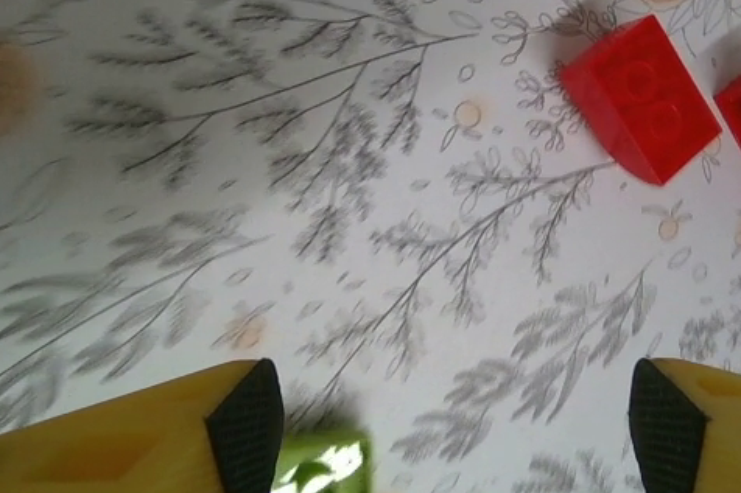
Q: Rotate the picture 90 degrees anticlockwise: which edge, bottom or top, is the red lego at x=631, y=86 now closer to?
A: Top
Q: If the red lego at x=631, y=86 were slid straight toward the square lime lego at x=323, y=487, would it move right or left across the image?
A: Left
